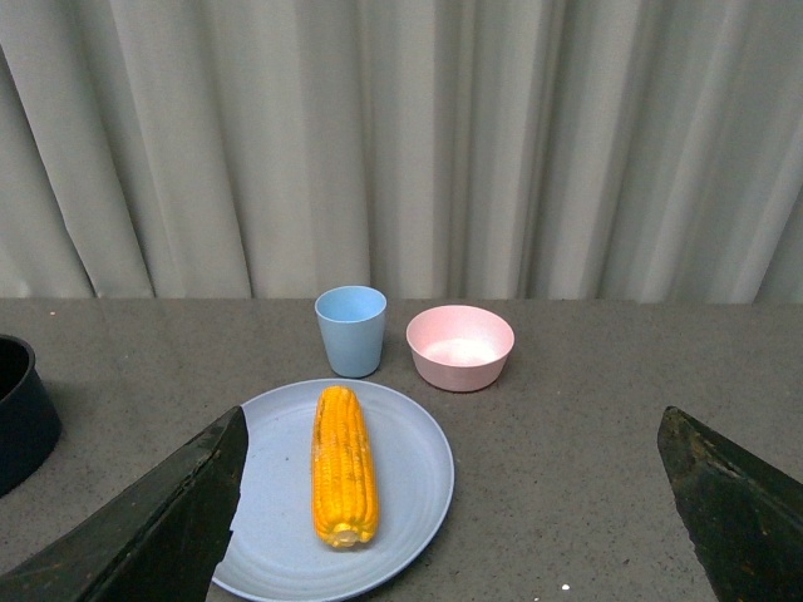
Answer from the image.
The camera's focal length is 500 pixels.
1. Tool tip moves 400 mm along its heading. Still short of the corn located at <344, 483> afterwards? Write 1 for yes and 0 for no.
0
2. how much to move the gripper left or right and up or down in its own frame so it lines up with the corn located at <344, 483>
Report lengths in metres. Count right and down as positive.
-0.052, 0.230
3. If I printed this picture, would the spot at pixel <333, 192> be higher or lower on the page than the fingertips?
higher
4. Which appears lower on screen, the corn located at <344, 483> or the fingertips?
the corn located at <344, 483>
